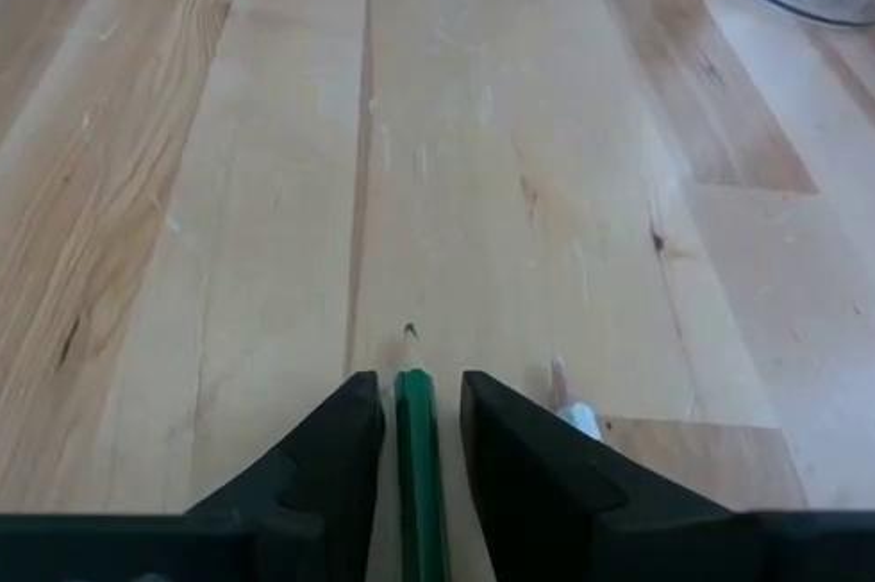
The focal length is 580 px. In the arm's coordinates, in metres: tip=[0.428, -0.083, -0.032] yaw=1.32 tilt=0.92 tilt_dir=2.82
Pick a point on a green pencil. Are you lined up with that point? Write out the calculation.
Green pencil: pixel (411, 454)
Going straight down, the gripper lands at: (412, 398)
Error right in the picture ≈ -0.006 m
Error up in the picture ≈ -0.021 m
Picture right, in the arm's axes = (cos(yaw), sin(yaw)) = (cos(1.32), sin(1.32)) = (0.248, 0.969)
Picture up, in the arm's axes = (-sin(yaw), cos(yaw)) = (-0.969, 0.248)
Move = error right × picture right + error up × picture up = -0.006 × (0.248, 0.969) + (-0.021) × (-0.969, 0.248) = (0.019, -0.011) m
Goal = tip + move = (0.428, -0.083) + (0.019, -0.011) = (0.447, -0.094) m
Length of the move = √(0.019² + (-0.011)²) = 0.022 m
Lined up (within 0.02 m)? 0.022 ≥ 0.02, so no
